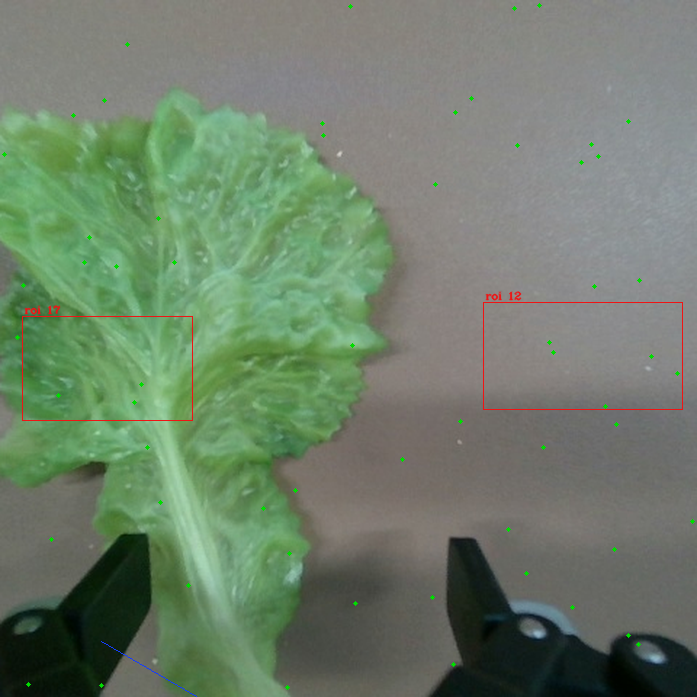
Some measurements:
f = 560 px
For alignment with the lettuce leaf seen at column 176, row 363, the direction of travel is left.
